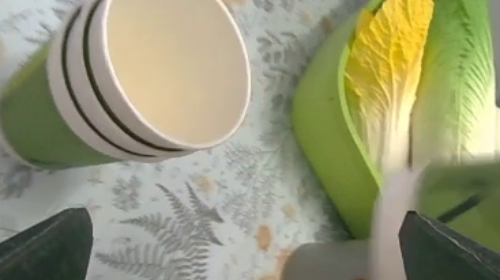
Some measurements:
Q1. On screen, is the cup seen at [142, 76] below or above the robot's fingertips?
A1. Above

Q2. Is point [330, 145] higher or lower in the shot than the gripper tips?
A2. Higher

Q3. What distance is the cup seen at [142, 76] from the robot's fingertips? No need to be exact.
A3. Roughly 12 cm

